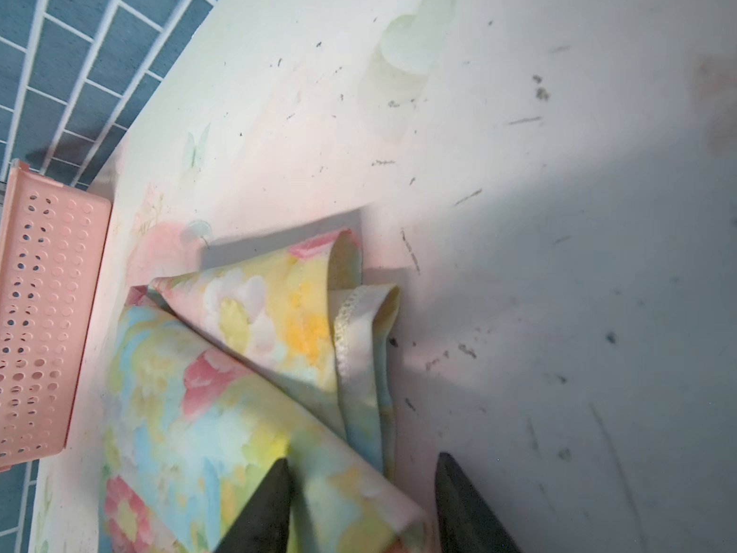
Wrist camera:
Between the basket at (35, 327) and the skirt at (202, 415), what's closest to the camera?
The skirt
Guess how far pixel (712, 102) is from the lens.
Around 74 millimeters
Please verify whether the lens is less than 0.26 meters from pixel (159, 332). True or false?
True
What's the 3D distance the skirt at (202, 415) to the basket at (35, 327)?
Around 400 millimeters
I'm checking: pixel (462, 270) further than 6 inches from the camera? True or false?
False
